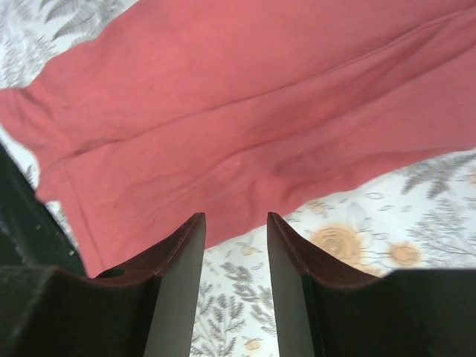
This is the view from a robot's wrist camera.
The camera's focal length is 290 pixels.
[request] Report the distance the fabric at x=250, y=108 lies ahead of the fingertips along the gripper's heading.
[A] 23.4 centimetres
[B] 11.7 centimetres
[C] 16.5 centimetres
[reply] [B]
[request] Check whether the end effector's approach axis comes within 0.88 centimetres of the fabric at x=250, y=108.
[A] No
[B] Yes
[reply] [A]
